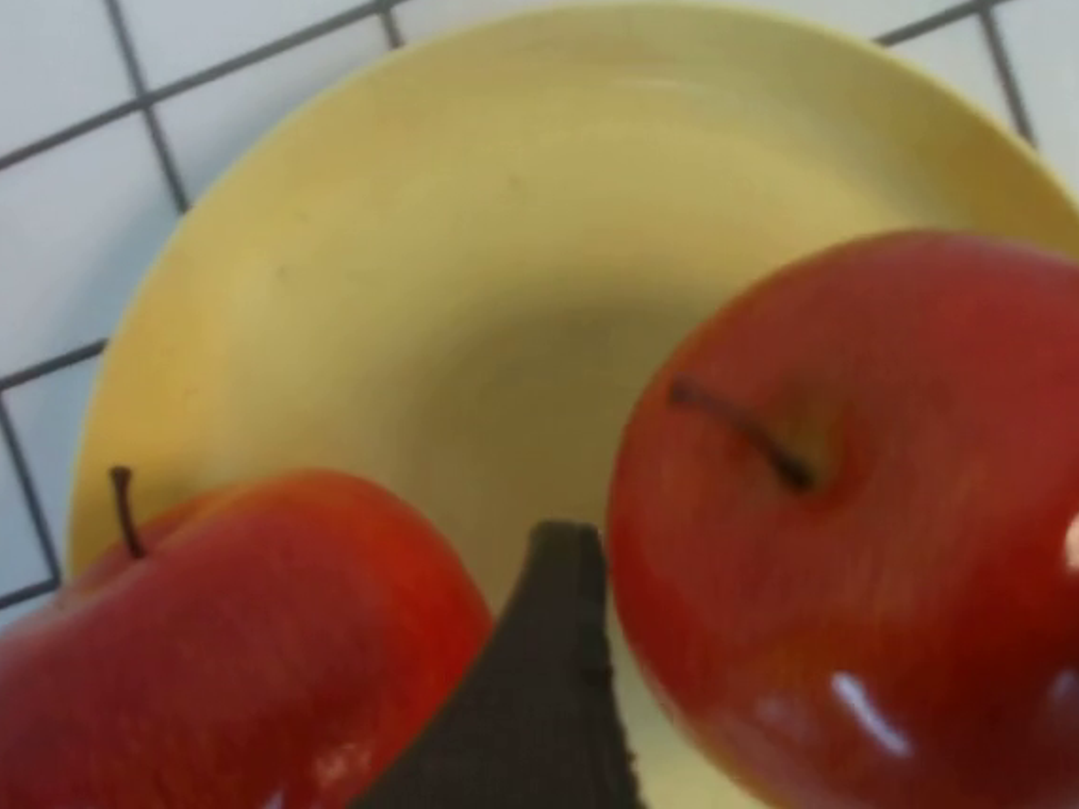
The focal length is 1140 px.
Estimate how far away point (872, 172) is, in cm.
20.0
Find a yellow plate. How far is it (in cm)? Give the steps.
Position in the image: (487, 244)
Endpoints: (69, 536), (913, 74)
Span in the image = sqrt((913 - 69)**2 + (536 - 74)**2) = 962 px
True span ~ 16.7 cm
Distance = focal length * true span / span in the image = 1140 * 16.7 / 962 = 19.8 cm
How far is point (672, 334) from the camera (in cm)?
20.8
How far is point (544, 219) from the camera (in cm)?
21.2
